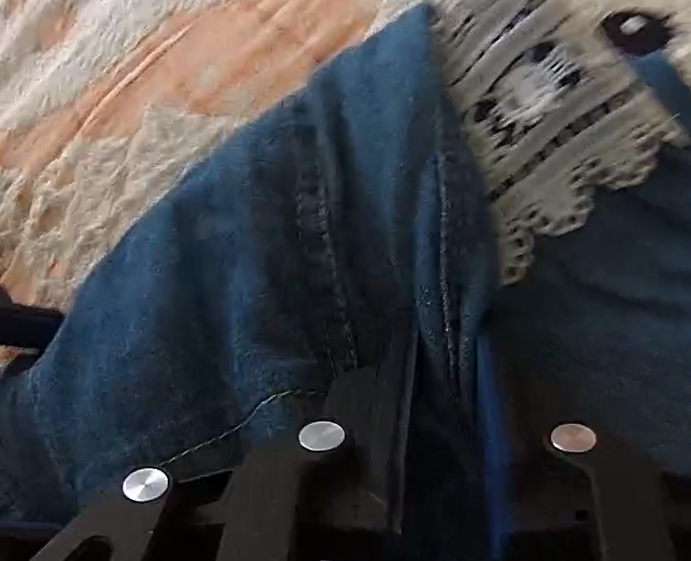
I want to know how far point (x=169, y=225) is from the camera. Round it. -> 13 centimetres.
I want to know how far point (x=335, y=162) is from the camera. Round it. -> 13 centimetres.
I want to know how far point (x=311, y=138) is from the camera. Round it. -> 13 centimetres.
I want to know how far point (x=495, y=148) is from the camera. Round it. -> 13 centimetres.
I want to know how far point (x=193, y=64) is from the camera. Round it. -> 20 centimetres.
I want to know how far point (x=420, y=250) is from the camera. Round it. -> 12 centimetres.
